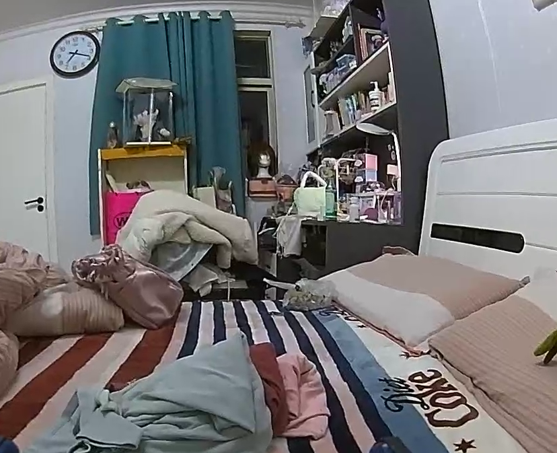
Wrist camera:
distance camera to the point at (270, 106): 11 ft.
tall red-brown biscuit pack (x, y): Not in frame.
estimated depth of the point at (35, 124): 9 ft.
crumpled light-blue garment position in the image: (159, 427)
